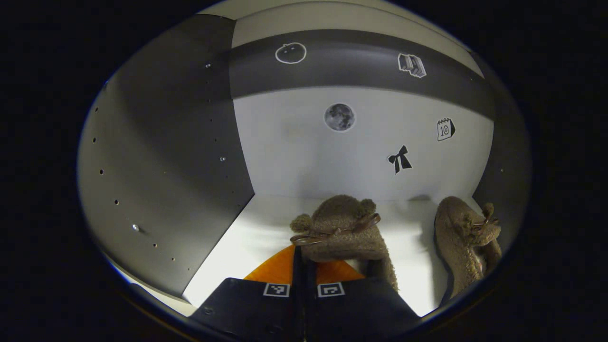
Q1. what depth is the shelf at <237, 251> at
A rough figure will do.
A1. 16 cm

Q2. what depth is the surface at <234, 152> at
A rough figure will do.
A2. 21 cm

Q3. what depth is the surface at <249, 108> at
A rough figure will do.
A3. 19 cm

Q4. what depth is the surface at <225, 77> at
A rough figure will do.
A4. 16 cm

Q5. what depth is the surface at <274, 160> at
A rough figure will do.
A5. 23 cm

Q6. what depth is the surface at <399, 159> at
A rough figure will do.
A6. 19 cm

